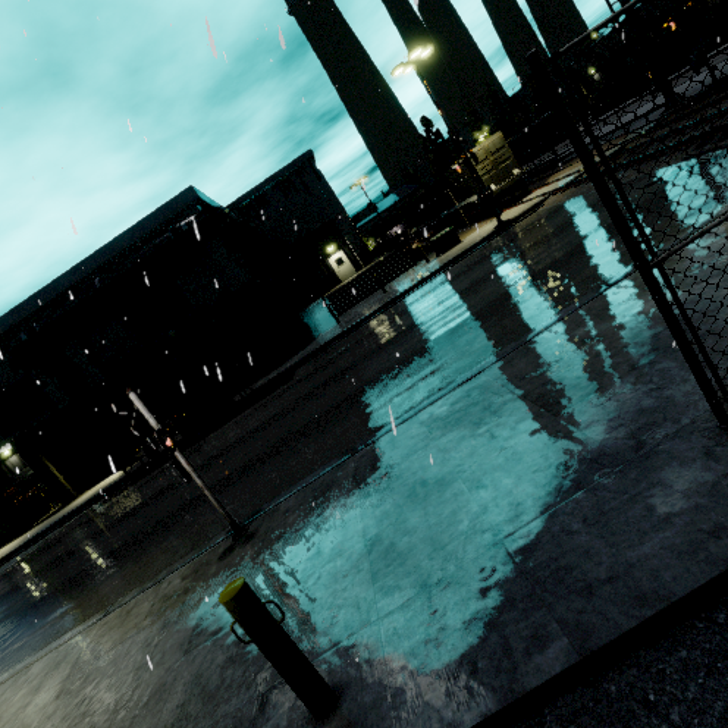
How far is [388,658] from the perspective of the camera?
11.9 ft

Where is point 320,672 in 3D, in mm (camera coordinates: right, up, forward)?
(-358, -2540, 3914)

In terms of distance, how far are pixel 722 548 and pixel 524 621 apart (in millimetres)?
1290

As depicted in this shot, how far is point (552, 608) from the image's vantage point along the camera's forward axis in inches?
126

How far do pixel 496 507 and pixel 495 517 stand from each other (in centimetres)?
14

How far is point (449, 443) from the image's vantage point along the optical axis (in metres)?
6.13

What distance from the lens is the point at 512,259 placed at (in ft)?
51.4

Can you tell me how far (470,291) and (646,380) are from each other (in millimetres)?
10616

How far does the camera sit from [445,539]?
449 cm

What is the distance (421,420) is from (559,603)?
424 cm

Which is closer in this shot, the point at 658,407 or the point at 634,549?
the point at 634,549

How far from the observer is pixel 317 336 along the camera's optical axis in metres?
28.2

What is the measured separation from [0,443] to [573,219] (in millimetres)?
31733

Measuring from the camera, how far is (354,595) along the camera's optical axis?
4.55 m

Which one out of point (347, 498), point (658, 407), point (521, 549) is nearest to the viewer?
point (521, 549)

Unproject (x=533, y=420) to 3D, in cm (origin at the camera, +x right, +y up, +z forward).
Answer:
(194, -64, 543)

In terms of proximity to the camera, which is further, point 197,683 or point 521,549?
point 197,683

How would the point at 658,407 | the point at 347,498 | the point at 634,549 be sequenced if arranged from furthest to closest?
the point at 347,498
the point at 658,407
the point at 634,549

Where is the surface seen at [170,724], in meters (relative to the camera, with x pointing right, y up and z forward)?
(-1.82, -3.39, 4.45)

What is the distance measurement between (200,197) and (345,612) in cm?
2507

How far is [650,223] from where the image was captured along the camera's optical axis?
10.2 metres

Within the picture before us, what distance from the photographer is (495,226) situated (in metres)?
23.3

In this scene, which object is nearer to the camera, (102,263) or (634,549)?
(634,549)
